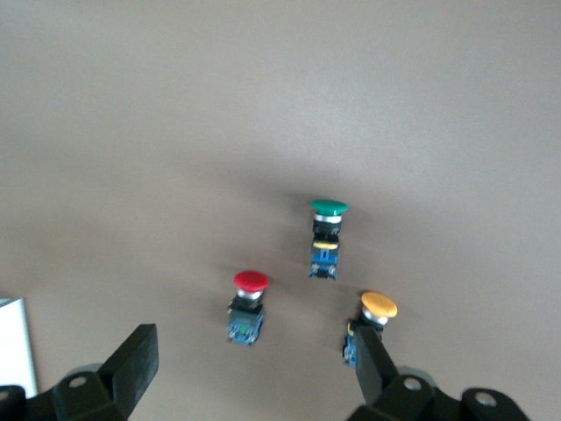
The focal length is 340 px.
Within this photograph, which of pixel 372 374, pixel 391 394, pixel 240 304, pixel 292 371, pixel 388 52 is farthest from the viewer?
pixel 292 371

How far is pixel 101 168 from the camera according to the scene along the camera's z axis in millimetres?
400

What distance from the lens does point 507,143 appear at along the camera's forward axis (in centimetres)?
33.4

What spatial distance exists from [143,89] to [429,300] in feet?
1.296

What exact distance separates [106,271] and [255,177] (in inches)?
8.92

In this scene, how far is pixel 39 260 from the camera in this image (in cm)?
43.4

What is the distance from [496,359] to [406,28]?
36.5 centimetres

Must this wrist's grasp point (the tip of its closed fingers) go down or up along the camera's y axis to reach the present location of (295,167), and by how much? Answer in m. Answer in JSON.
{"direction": "up", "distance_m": 0.107}

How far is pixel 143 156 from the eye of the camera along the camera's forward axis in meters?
0.390

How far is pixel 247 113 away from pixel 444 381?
1.232 feet

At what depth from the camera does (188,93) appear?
0.370 meters

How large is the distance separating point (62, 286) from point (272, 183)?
30.8 centimetres

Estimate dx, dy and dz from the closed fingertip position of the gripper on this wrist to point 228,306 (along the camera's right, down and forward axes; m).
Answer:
(-0.051, 0.047, 0.220)

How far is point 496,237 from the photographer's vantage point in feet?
1.152

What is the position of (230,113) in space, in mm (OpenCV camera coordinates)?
(-57, -107, 367)

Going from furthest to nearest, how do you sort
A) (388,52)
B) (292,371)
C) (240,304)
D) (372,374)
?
(292,371)
(240,304)
(388,52)
(372,374)

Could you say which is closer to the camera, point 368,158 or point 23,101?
point 368,158

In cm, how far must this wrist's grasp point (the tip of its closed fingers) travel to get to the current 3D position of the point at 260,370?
28.7

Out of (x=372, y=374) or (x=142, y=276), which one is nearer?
(x=372, y=374)

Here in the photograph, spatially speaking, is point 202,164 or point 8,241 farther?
point 8,241

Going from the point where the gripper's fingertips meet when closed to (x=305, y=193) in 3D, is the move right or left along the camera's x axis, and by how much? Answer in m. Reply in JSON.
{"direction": "right", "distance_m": 0.036}

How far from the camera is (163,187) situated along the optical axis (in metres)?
0.393

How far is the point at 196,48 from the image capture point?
0.360 m

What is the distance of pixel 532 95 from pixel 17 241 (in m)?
0.612

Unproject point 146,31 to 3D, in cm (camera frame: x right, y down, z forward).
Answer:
(-14.7, -19.6, 36.4)

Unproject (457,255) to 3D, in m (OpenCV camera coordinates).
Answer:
(0.186, 0.047, 0.360)

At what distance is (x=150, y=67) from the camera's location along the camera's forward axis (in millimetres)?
371
